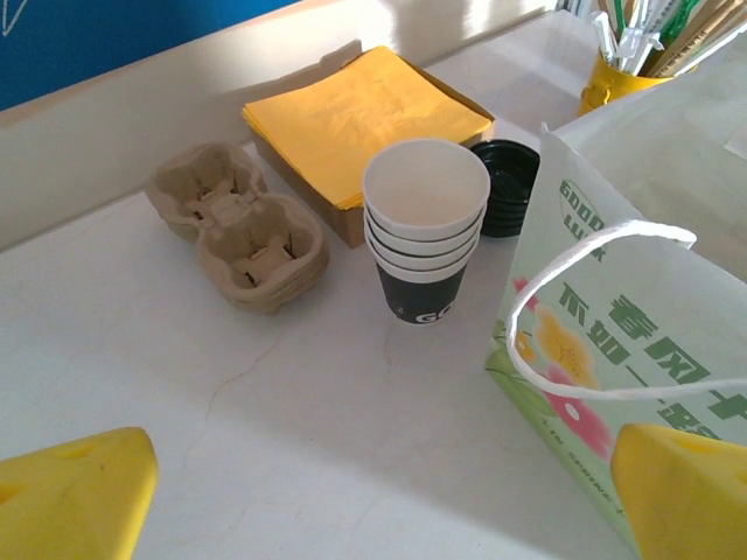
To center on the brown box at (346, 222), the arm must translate left.
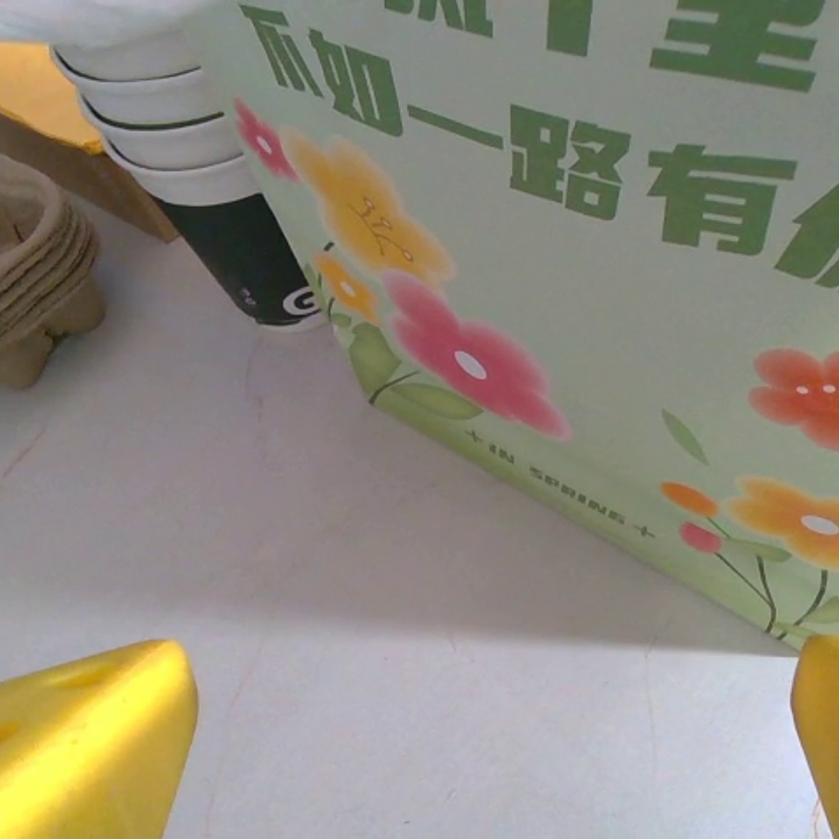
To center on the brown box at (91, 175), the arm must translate left.
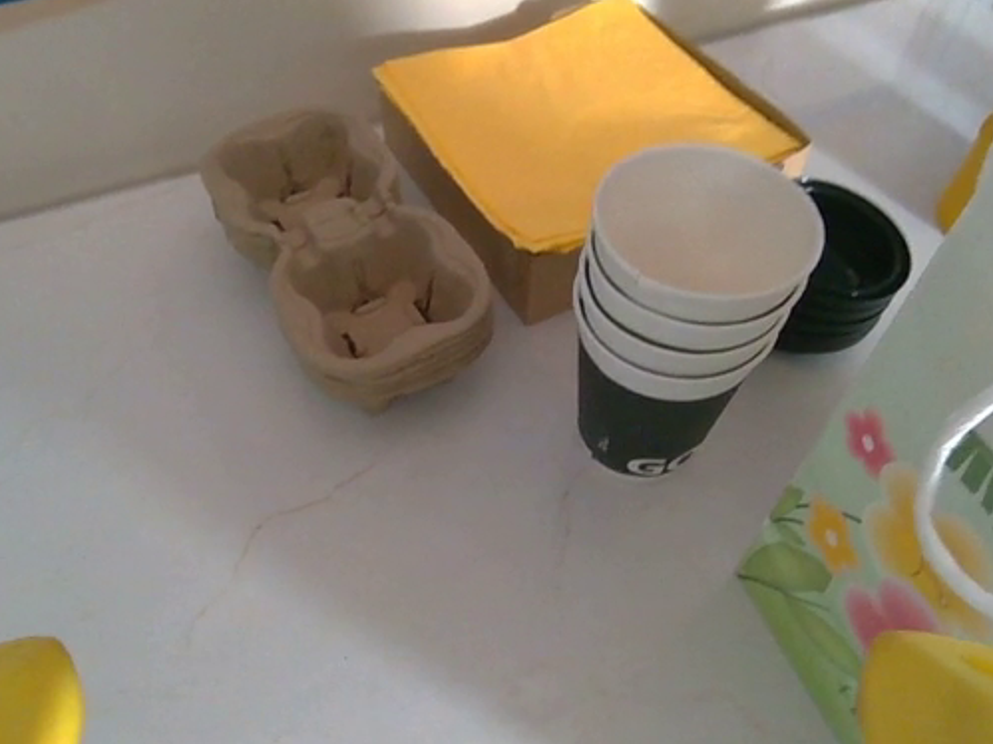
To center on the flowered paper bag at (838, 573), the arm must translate right.
